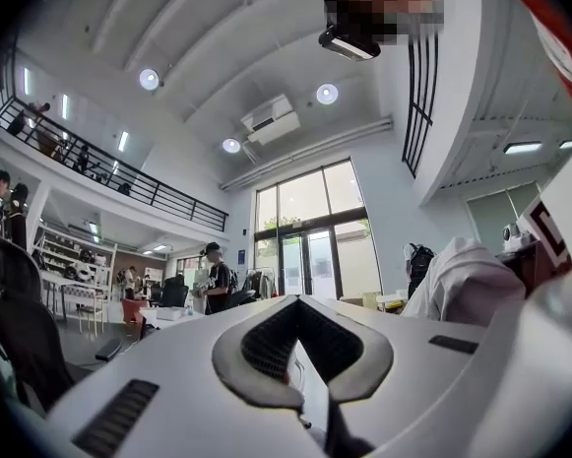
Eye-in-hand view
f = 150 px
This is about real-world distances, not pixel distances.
<question>I'm wondering how far the point at (243, 143) is from the point at (338, 145). Tell me briefly.</question>
<answer>My estimate is 3.17 metres.</answer>
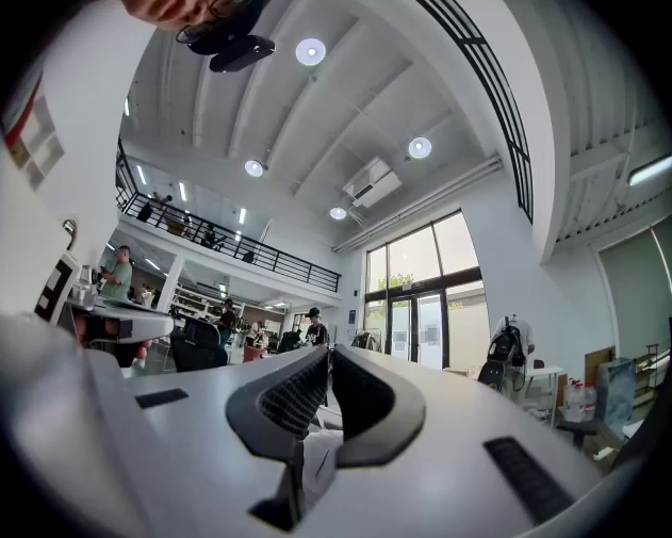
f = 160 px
<question>I'm wondering how far the point at (380, 178) is from the point at (395, 271). Tell me briefly.</question>
<answer>My estimate is 2.84 metres.</answer>
